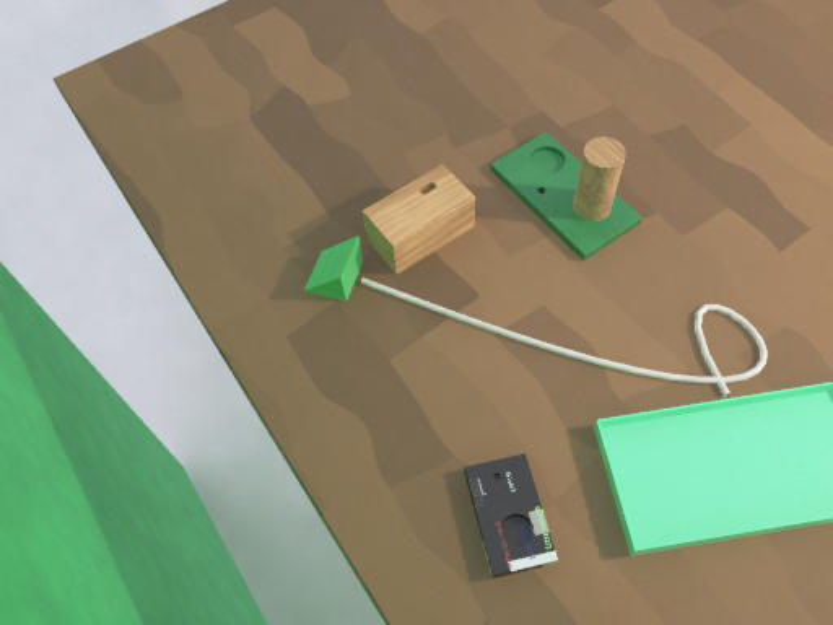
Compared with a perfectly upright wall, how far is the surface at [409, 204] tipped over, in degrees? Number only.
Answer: 90
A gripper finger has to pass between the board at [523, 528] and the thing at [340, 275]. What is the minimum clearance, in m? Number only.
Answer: 0.175
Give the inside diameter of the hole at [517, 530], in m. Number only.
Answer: 0.023
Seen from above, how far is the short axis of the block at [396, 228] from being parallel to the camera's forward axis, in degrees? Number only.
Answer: 36
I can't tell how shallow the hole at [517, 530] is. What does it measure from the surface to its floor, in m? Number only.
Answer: 0.007
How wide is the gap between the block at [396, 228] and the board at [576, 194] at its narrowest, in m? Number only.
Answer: 0.051
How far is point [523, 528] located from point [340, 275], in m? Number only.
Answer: 0.236
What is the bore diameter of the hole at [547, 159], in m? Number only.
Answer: 0.033
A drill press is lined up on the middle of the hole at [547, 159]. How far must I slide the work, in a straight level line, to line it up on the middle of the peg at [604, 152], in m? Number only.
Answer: 0.064
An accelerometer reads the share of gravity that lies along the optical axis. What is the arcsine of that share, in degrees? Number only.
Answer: 59
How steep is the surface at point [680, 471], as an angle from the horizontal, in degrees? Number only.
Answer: 0
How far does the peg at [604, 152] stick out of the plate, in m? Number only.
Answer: 0.069
